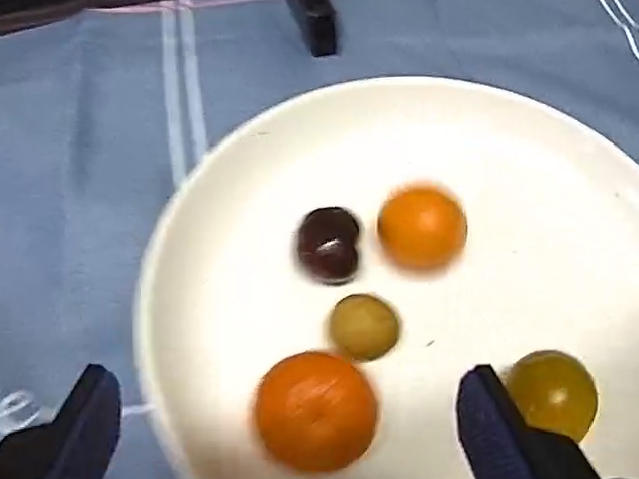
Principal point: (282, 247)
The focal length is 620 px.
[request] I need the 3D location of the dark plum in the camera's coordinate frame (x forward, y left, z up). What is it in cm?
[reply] (25.6, -1.8, -1.4)
